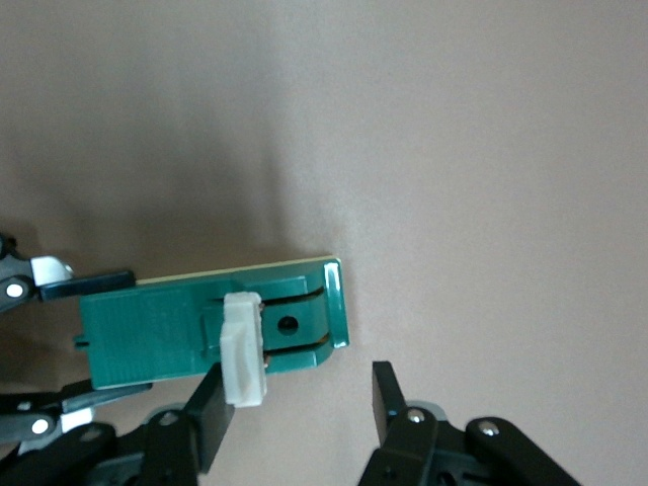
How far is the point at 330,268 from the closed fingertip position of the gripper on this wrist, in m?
0.056

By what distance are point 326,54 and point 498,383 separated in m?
0.214

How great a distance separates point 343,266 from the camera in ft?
0.710

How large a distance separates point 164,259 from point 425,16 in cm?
19.2

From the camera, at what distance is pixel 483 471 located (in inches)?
3.82

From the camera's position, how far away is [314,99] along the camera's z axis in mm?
208

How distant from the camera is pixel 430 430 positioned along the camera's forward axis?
0.356 feet

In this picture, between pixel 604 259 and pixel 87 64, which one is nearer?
pixel 87 64

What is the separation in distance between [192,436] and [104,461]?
0.074ft

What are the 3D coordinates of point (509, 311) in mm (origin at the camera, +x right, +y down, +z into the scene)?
(109, 40, 233)

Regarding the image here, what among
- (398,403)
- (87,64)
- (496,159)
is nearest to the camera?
(398,403)

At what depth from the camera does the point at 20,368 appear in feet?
0.643

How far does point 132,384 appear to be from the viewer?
0.176 meters

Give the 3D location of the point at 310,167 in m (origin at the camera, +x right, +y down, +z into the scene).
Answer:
(-0.009, -0.041, 0.210)

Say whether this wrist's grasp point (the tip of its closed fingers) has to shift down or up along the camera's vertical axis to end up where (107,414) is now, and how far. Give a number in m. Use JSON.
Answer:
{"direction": "down", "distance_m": 0.030}

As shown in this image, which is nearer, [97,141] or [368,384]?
[97,141]

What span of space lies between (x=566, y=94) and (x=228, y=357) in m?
0.235

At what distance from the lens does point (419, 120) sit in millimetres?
217

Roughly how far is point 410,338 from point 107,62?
0.708 ft

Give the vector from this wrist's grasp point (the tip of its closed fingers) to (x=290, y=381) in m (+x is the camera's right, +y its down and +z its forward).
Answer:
(-0.009, 0.016, 0.053)

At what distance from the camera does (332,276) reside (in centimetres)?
18.9

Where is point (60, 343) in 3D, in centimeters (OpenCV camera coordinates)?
(-13.6, 5.1, 19.8)

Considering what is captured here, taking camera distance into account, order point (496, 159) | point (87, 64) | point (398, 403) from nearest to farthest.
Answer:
1. point (398, 403)
2. point (87, 64)
3. point (496, 159)

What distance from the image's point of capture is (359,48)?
0.687 ft

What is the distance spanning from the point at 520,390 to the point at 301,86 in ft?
0.721

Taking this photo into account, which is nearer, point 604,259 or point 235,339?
point 235,339

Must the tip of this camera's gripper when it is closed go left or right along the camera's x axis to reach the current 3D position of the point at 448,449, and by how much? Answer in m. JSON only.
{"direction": "right", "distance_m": 0.044}
